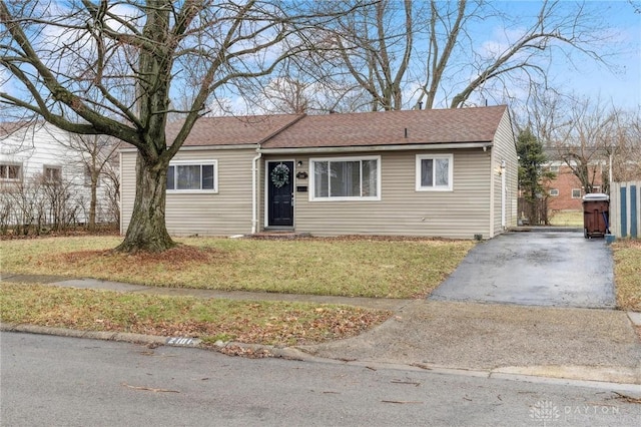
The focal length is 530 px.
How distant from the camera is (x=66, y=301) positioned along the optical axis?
328 inches

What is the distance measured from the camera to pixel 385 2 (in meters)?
11.8

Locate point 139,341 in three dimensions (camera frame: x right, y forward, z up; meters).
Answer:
(-2.21, 6.49, -1.56)

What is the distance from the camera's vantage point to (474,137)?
16188mm

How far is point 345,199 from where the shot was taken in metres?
17.8

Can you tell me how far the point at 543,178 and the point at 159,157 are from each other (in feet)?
71.5

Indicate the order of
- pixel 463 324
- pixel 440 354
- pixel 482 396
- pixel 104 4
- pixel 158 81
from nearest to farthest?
pixel 482 396
pixel 440 354
pixel 463 324
pixel 104 4
pixel 158 81

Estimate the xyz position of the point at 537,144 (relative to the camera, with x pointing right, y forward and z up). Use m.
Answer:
(10.56, 25.80, 3.34)

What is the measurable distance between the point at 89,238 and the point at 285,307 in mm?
11987

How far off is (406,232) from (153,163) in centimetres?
832

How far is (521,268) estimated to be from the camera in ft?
37.2

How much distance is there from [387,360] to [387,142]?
1193 centimetres

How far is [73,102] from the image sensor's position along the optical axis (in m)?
10.1

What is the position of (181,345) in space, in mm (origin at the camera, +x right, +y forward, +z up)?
(-1661, 6344, -1577)

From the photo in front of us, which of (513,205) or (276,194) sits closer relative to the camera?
(276,194)

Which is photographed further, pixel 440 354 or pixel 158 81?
pixel 158 81

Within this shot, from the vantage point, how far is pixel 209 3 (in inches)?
362

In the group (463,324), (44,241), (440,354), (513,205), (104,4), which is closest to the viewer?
(440,354)

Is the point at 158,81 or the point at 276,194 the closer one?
the point at 158,81

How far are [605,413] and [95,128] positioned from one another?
419 inches

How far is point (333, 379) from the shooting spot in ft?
16.7

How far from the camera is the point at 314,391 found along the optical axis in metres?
4.72

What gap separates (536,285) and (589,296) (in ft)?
3.74
